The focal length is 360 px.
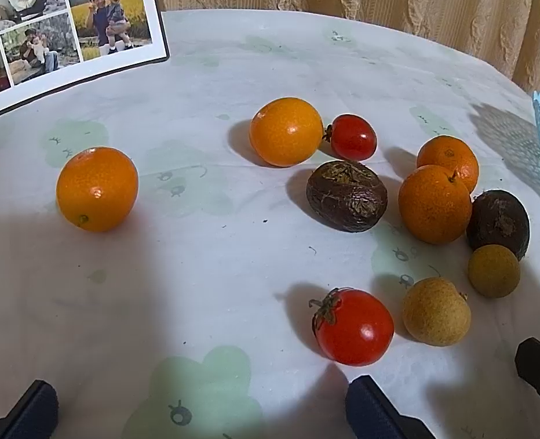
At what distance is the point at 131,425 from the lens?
92mm

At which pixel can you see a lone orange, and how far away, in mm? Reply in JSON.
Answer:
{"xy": [97, 188], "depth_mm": 131}

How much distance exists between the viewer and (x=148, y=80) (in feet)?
0.889

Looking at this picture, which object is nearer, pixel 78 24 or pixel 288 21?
pixel 78 24

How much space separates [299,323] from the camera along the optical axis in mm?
128

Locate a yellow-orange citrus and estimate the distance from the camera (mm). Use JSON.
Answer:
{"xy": [285, 131], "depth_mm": 178}

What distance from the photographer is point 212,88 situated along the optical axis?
10.34 inches

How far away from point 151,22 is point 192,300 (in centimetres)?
28.0

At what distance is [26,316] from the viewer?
0.369 feet

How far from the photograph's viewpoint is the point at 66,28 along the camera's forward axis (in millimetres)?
243

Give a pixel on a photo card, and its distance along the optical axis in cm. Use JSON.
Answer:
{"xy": [7, 43], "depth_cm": 21.5}

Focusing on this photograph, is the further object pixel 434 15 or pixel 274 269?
pixel 434 15

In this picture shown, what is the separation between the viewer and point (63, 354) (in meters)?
0.105

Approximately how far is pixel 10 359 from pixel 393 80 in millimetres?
375

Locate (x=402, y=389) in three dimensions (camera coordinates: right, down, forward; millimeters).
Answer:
(52, 59, 115)

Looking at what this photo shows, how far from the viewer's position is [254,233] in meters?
0.158

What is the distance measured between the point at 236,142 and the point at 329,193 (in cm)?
7.4

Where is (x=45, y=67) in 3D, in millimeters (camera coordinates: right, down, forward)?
(-182, -142, 245)

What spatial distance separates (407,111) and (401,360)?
0.224 m

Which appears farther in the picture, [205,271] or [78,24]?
[78,24]
